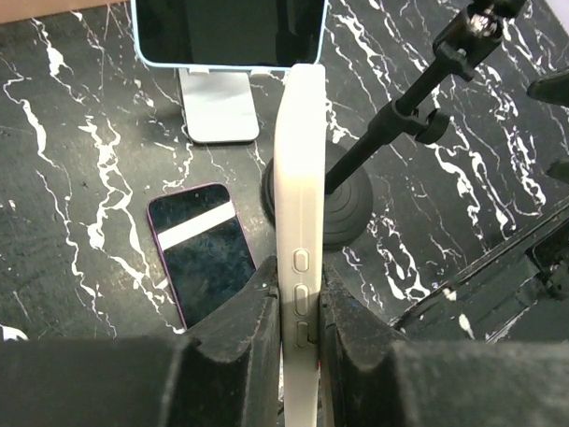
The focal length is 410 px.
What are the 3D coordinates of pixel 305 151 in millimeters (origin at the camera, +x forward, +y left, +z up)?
(91, -5, 14)

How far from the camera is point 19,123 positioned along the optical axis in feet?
1.100

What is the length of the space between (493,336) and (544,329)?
0.245 feet

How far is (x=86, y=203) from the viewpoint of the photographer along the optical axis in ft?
1.089

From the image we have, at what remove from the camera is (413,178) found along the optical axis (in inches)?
17.35

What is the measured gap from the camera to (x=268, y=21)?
324 mm

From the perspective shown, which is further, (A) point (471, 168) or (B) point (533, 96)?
(A) point (471, 168)

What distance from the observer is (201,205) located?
352mm

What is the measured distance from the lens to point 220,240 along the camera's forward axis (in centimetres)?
34.8

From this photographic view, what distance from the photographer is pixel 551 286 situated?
0.448m

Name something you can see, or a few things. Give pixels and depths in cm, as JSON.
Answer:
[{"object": "phone", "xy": [301, 160], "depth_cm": 9.1}, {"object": "stand", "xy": [404, 115], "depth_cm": 26.4}]

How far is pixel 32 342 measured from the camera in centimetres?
3.5

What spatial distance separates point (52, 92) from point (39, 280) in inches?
6.25

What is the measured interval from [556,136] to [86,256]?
23.38 inches

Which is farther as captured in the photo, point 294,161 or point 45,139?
point 45,139

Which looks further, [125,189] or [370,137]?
[125,189]

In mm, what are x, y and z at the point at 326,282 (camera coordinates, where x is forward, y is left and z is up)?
(116, -12, -20)

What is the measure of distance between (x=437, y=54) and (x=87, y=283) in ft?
0.944
